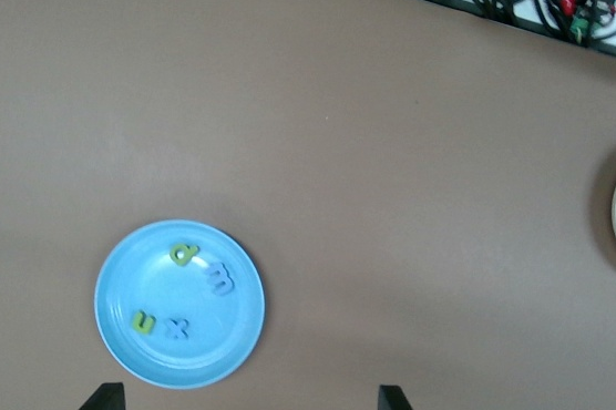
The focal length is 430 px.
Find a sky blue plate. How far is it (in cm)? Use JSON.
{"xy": [180, 297], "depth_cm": 52.3}
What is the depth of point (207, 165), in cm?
52.1
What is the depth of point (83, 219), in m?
0.523
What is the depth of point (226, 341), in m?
0.524
